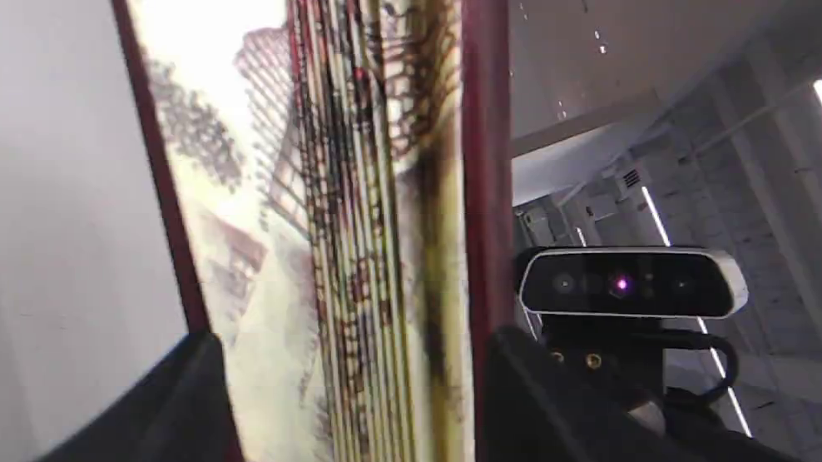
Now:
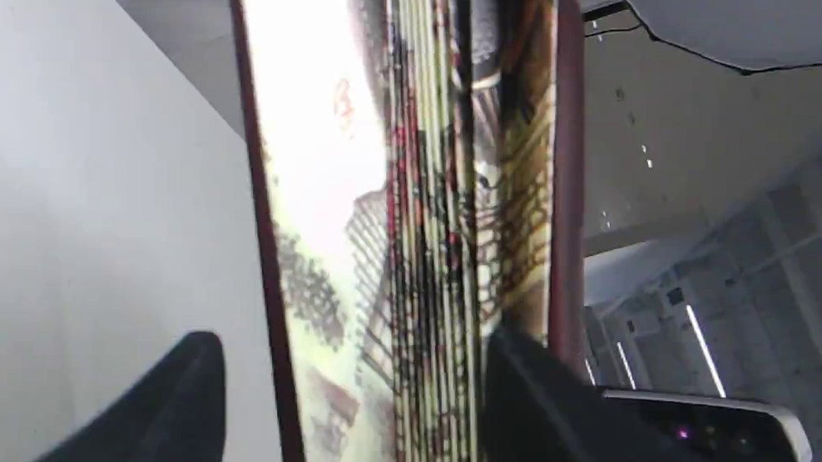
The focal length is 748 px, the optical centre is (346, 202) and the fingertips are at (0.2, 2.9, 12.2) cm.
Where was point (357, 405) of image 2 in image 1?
[264, 250]
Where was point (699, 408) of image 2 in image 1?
[642, 257]
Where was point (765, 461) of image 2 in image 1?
[702, 300]
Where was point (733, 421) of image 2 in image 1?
[673, 267]
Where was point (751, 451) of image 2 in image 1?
[689, 293]
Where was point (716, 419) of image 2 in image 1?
[657, 266]
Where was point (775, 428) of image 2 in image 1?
[713, 269]
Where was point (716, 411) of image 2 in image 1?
[658, 258]
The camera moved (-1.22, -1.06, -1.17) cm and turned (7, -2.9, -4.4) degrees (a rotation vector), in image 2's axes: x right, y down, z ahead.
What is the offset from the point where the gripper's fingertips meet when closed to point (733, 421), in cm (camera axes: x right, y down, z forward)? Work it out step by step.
In image 1: (673, 267)
Lens distortion: small, but the shift is too small to rely on once the turn is undone
Depth by eye ~ 29.1 cm
Right of the camera ~ 14.9 cm
Down from the camera ~ 8.4 cm
Offset = (right, down, depth) - fingertips = (14.9, 8.4, 29.1) - (0.2, 2.9, 12.2) = (14.7, 5.5, 16.9) cm
Between the fingers? no
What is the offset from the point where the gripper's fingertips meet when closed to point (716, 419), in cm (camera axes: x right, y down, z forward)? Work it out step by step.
In image 1: (657, 266)
Lens distortion: small, but the shift is too small to rely on once the turn is undone
Depth by eye ~ 29.6 cm
Right of the camera ~ 14.5 cm
Down from the camera ~ 8.5 cm
Offset = (right, down, depth) - fingertips = (14.5, 8.5, 29.6) - (0.2, 2.9, 12.2) = (14.3, 5.6, 17.4) cm
Between the fingers? no
